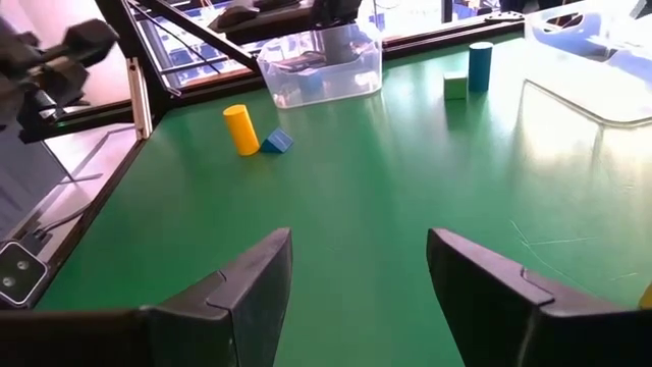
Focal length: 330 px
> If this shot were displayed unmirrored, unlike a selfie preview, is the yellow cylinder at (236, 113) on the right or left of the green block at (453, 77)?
left
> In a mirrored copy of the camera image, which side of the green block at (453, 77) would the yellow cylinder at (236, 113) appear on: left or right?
right
